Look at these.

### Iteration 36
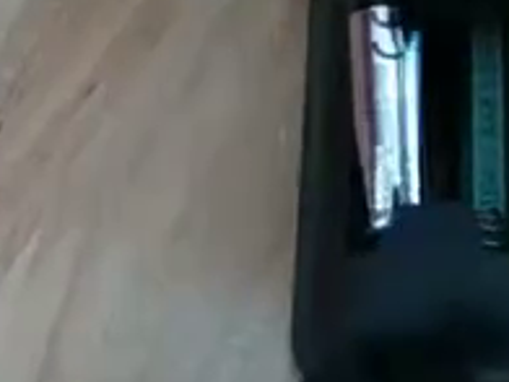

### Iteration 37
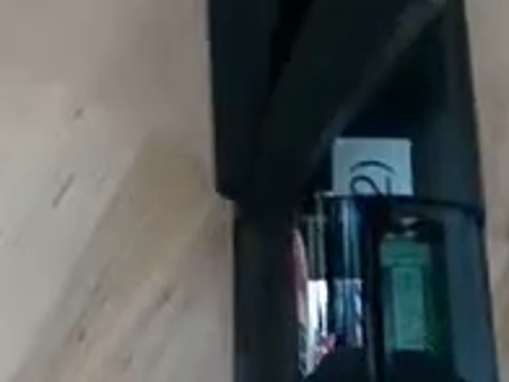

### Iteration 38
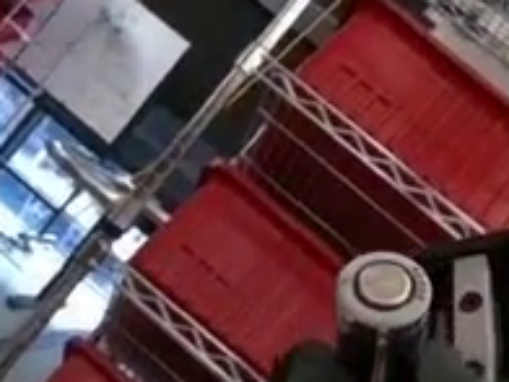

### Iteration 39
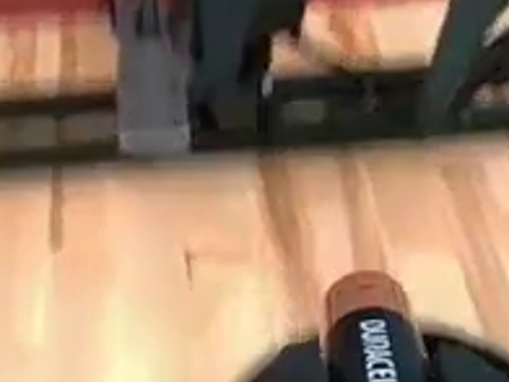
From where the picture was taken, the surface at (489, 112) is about 25 inches away.
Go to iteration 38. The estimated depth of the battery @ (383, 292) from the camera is 4 inches.
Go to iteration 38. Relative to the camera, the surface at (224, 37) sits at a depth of 178 inches.
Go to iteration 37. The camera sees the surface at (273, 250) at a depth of 5 inches.
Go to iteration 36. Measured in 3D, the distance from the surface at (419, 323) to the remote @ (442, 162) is 1 inch.
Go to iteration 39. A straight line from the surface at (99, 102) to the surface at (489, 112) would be 12 inches long.
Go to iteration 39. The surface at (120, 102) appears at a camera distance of 25 inches.
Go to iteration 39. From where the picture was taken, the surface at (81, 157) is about 25 inches away.
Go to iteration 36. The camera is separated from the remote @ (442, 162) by 5 inches.
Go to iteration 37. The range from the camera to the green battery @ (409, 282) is 5 inches.
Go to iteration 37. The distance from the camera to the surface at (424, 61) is 5 inches.
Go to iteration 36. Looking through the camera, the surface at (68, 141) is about 5 inches away.
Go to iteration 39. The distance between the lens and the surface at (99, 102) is 26 inches.
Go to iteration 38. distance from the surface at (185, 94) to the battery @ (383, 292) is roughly 174 inches
